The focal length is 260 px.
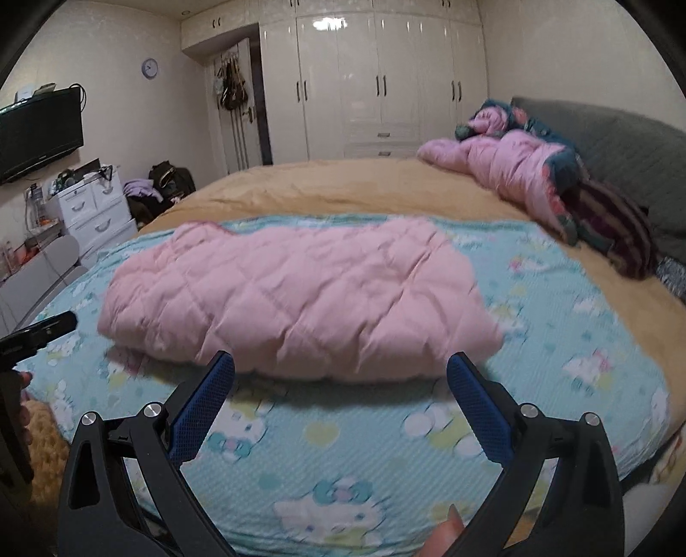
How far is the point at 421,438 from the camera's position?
0.207 m

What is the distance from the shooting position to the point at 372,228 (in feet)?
1.393

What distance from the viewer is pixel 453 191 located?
3.039 feet

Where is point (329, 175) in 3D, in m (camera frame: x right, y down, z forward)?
(-0.059, -0.527, 1.227)

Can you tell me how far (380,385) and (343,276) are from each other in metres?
0.128

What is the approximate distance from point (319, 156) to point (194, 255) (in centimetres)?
249.9

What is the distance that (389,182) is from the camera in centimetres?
104.9

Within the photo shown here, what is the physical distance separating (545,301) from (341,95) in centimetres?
260.2

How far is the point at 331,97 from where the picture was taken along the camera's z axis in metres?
2.140

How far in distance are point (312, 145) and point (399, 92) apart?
1.066 m

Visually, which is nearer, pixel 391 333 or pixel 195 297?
pixel 391 333

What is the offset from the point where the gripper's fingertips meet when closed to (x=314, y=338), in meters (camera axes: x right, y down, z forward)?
(-0.026, 0.016, 0.111)

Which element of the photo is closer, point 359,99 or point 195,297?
point 195,297

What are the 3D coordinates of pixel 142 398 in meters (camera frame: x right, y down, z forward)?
(-0.260, 0.153, 0.246)

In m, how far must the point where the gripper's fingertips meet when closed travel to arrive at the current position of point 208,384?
0.068

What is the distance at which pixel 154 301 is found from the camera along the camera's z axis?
277mm

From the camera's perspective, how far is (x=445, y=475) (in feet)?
0.560

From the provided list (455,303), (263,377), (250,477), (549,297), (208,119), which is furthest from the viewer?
(208,119)

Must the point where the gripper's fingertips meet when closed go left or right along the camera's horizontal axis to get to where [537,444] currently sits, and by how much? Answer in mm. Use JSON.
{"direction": "right", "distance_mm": 54}

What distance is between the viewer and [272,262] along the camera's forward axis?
31.6 cm

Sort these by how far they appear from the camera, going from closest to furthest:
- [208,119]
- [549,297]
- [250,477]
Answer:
[250,477], [549,297], [208,119]

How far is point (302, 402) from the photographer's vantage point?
0.257m

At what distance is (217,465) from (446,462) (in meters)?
0.216

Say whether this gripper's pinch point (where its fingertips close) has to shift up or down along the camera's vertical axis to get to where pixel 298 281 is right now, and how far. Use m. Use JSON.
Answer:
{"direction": "up", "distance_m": 0.037}

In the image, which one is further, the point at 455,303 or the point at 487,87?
the point at 487,87

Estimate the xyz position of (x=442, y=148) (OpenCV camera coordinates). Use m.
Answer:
(0.596, -0.786, 1.323)

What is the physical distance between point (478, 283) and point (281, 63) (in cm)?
279.7
